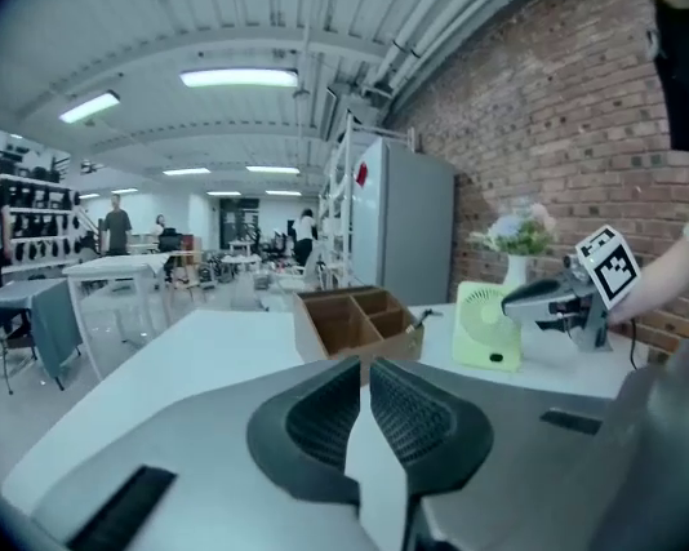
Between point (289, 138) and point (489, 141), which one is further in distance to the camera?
point (289, 138)

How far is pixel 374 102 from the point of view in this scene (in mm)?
1739

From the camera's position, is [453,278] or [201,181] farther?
[201,181]

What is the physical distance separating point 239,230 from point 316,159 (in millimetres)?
2550

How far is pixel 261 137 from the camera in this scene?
3.089m

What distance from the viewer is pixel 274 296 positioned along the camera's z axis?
2.354 metres

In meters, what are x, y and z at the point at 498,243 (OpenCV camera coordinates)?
(0.430, -0.085, 0.447)

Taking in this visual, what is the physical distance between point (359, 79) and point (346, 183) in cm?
155.0

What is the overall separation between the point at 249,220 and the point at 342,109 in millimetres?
3505

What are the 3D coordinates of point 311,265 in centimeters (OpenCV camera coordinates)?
(-35.4, -10.8, 208.9)

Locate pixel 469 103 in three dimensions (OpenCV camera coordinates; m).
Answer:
(0.816, -1.147, 0.869)

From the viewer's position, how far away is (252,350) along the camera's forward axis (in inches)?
14.79

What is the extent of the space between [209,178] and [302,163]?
91.93 inches

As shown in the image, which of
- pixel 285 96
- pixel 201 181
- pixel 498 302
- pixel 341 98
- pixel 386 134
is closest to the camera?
pixel 498 302

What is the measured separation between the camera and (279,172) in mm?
4153

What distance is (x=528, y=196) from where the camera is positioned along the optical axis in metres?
0.665

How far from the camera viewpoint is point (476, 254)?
3.403 feet

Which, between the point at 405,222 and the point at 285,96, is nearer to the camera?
the point at 405,222

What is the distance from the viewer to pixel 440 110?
1136 millimetres

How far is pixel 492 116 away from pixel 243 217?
5.050 meters

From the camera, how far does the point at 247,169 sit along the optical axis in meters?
4.067

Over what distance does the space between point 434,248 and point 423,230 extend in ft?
0.457

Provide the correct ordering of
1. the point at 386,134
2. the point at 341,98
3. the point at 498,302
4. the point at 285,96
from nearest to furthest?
the point at 498,302
the point at 386,134
the point at 341,98
the point at 285,96
